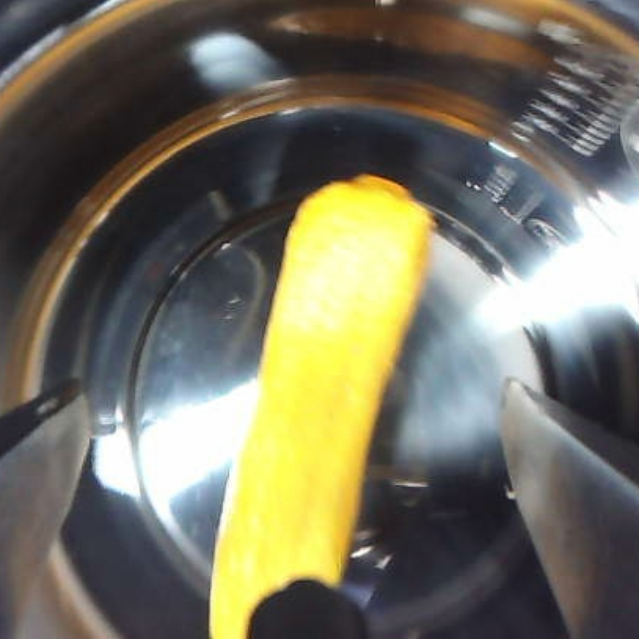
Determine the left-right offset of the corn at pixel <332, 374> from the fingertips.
right by 10mm
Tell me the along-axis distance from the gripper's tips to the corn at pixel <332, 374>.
approx. 47mm
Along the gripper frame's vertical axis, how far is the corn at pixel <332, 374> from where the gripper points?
down by 23mm
